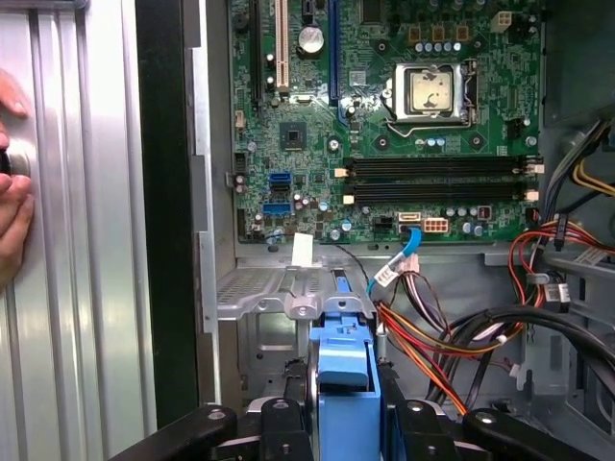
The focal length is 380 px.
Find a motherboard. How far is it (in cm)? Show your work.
Location: (385, 114)
Edges: (233, 121), (538, 121)
Span in pixels = 538 - 233 = 305 px
Physical span ≈ 24.4 cm
Depth = focal length · physical span / span in pixels = 380 · 24.4 / 305 = 30.4 cm
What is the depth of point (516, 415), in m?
0.323
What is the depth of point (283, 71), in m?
0.295
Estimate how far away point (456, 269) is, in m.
0.323
